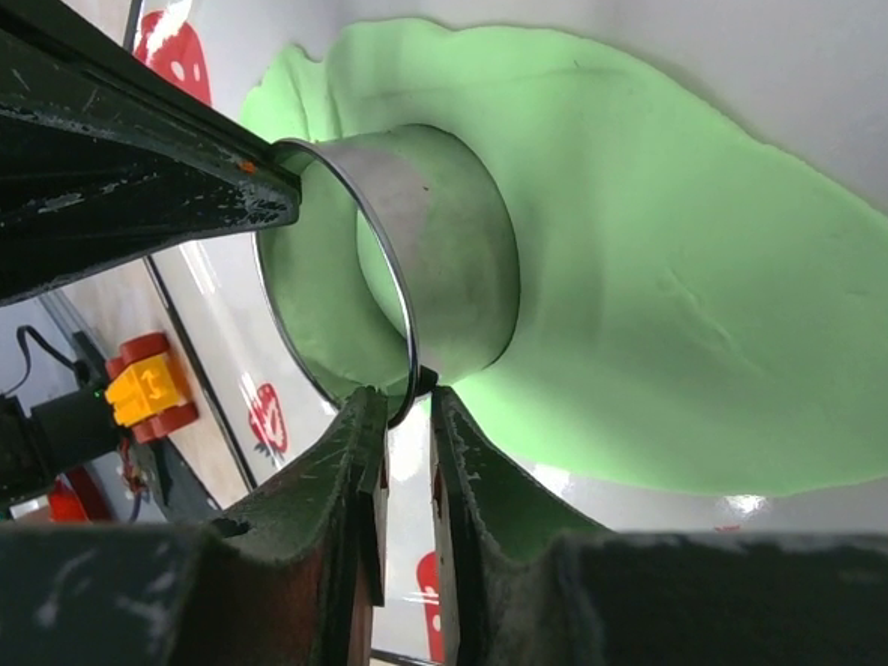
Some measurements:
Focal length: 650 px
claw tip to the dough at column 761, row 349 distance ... 0.073 metres
